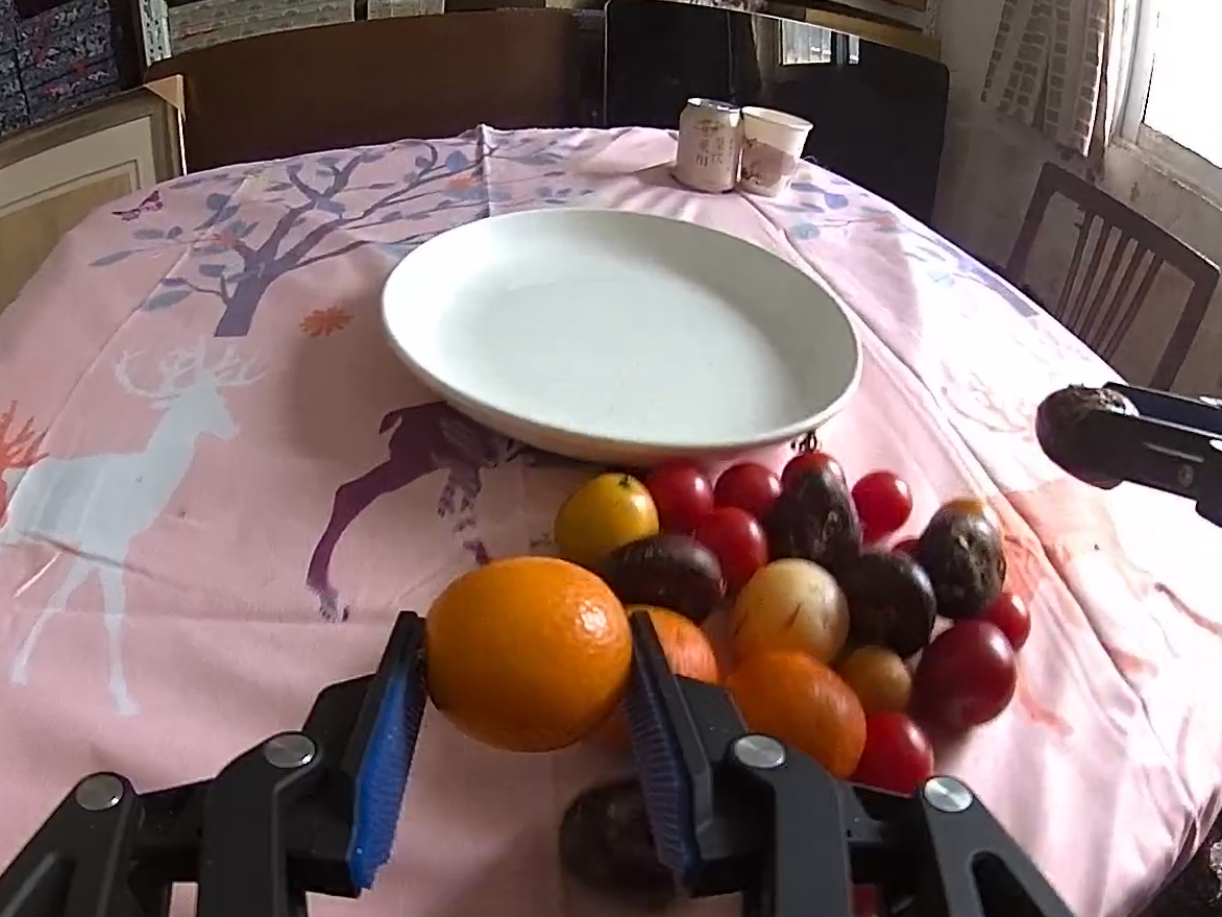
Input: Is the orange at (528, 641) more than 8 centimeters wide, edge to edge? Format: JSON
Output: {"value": false}
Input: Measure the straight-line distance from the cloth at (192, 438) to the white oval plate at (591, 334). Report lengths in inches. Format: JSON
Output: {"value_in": 8.7}
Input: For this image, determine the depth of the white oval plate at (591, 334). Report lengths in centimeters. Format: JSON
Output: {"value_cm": 35.4}
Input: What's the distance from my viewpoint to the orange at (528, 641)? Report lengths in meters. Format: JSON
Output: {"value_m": 0.100}
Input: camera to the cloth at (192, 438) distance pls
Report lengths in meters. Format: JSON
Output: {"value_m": 0.286}
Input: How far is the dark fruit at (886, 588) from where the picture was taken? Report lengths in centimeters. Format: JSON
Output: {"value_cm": 18.7}
